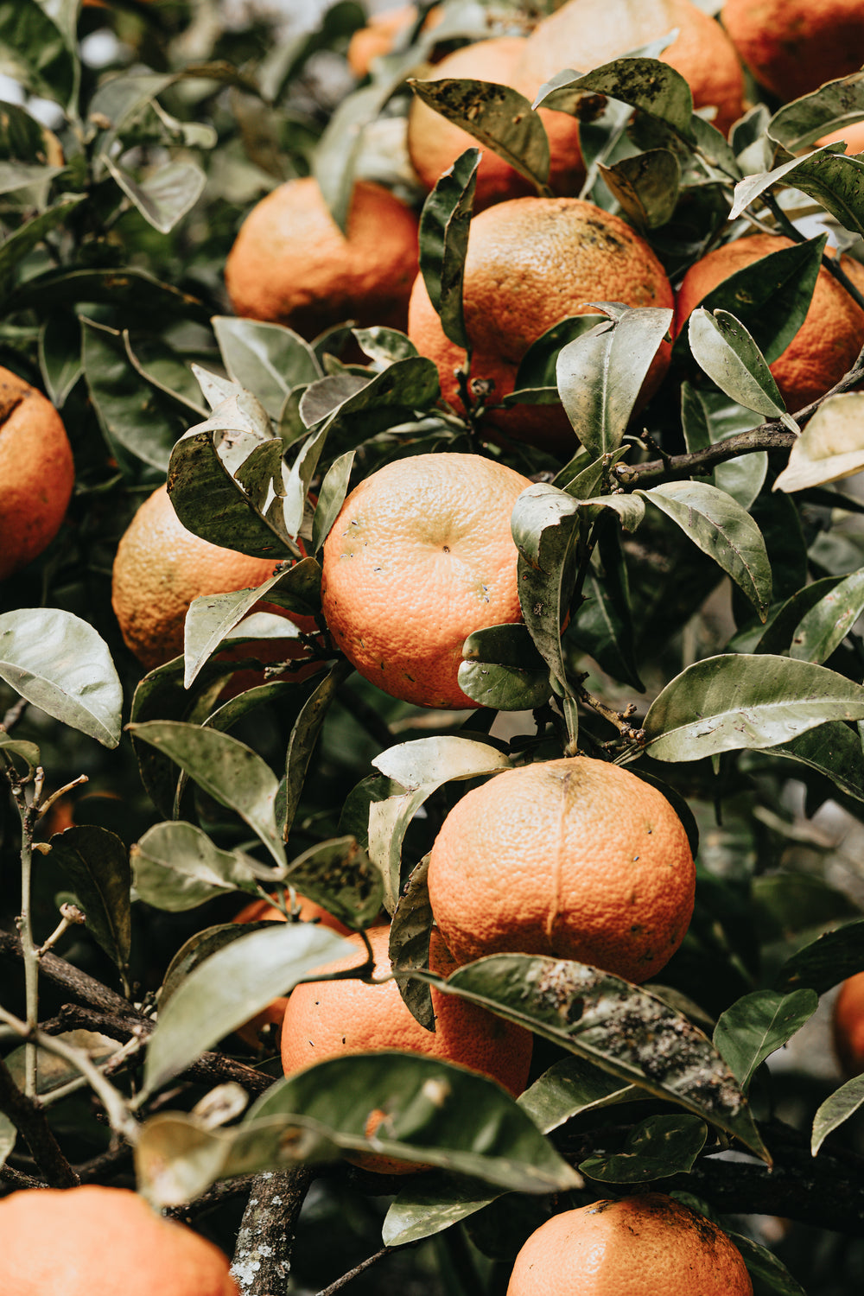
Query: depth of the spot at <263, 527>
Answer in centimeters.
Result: That's 42.2 centimeters.
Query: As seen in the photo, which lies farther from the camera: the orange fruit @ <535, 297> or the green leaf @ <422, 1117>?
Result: Looks like the orange fruit.
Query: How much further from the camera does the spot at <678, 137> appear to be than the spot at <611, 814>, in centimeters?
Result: Close to 11.3 centimeters.
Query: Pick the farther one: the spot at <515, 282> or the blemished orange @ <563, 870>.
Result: The spot at <515, 282> lies farther out.
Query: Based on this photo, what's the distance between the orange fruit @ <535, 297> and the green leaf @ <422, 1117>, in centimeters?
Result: It comes to 27.4 centimeters.
